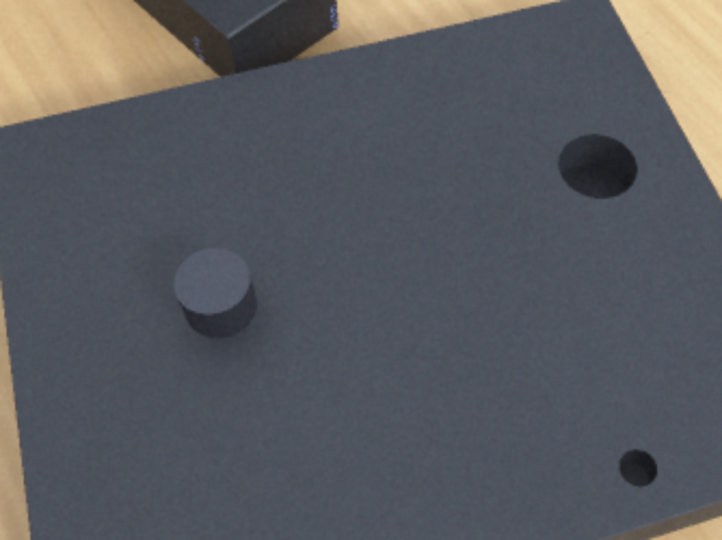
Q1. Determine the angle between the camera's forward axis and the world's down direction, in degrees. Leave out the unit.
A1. 30

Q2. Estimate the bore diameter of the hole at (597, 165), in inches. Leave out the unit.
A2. 1

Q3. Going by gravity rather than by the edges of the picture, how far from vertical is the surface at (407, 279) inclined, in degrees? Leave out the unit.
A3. 90

